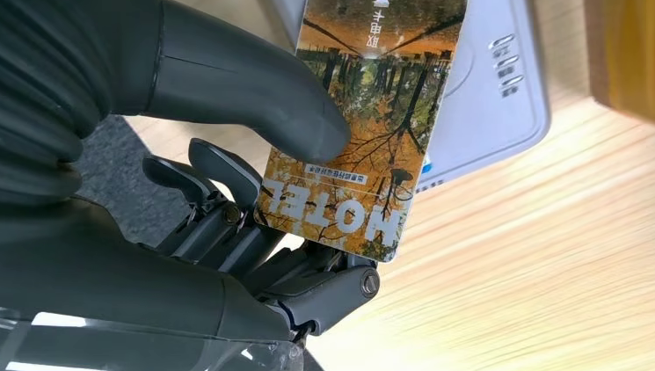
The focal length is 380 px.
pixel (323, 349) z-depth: 0.26 metres.
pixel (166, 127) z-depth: 0.21 metres.
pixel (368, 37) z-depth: 0.13 metres.
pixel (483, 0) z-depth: 0.15 metres.
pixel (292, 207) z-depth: 0.15 metres.
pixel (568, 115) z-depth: 0.19 metres.
